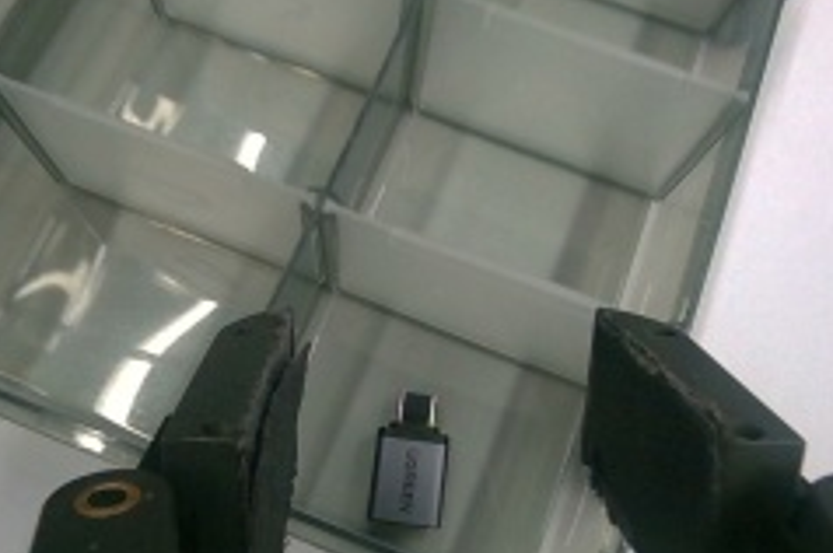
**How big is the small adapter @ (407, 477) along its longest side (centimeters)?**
I'd guess 2.7 cm.

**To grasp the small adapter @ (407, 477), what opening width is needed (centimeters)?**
roughly 1.4 cm

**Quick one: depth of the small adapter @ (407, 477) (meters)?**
About 0.149 m.

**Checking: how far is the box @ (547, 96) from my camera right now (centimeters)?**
Roughly 15.6 cm from the viewpoint.

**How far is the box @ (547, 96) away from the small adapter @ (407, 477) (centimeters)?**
Approximately 8.3 cm.

